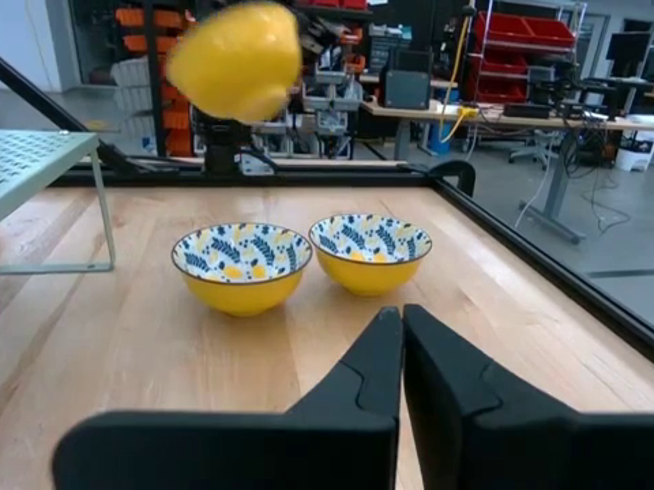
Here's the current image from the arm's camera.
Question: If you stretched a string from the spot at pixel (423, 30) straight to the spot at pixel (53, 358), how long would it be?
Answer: 380.0 cm

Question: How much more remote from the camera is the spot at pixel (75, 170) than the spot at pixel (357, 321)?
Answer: 33.4 cm

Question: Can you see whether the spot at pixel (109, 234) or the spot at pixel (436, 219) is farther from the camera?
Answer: The spot at pixel (436, 219)

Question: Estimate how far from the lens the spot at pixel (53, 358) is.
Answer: 34.4 cm

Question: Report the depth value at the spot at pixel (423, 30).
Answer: 352.8 cm

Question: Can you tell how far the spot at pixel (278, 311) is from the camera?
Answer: 41.3 cm

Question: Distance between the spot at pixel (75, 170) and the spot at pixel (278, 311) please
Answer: 51.5 cm

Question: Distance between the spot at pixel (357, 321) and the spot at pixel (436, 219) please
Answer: 31.0 cm

